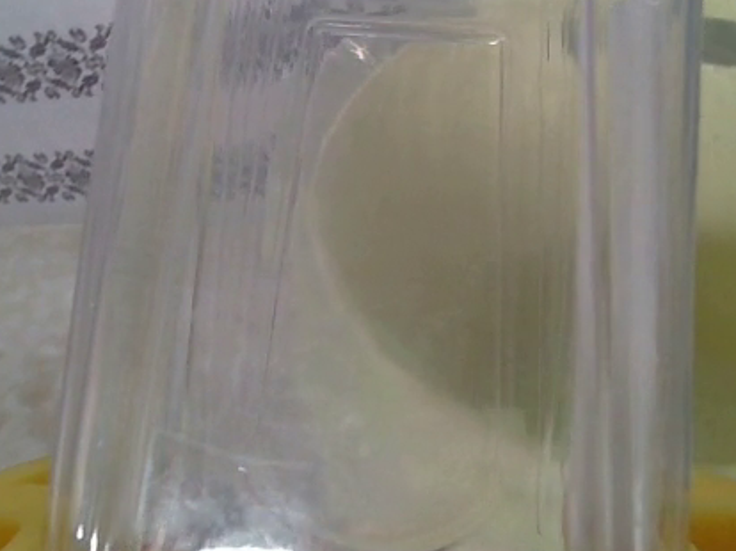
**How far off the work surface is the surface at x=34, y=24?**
245 mm

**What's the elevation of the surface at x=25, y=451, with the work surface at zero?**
0 mm

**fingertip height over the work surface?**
411 mm

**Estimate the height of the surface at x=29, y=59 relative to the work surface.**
212 mm

